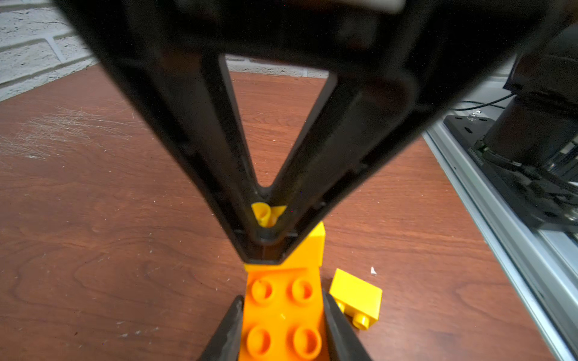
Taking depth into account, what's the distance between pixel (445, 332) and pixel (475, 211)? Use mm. 132mm
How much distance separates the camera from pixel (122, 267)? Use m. 0.156m
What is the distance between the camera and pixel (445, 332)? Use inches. 5.2in
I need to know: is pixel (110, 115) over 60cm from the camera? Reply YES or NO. NO
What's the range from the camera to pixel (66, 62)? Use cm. 44.3cm
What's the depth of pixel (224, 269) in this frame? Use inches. 6.1in
